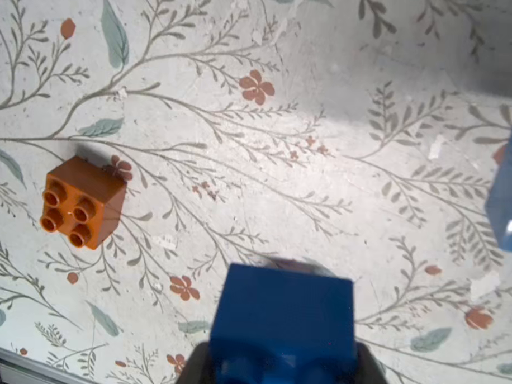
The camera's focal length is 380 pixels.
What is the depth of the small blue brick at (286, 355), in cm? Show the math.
Physical span ≈ 3.2 cm
Edge pixels: (209, 344), (354, 366)
Span in pixels = √((354 − 209)² + (366 − 344)²) = 147 px
Depth = focal length × physical span / span in pixels = 380 × 3.2 / 147 = 8.3 cm
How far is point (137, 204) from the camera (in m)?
0.20
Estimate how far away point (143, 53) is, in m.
0.17
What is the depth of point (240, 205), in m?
0.18
